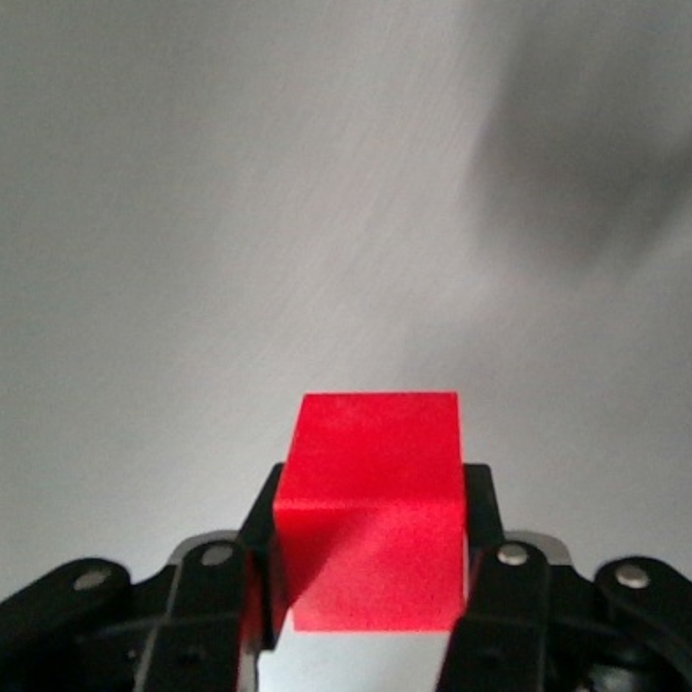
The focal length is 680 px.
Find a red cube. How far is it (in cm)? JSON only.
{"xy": [368, 502], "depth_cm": 12.3}
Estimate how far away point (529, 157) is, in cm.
18.4
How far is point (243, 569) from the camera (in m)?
0.115
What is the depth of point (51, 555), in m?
0.358
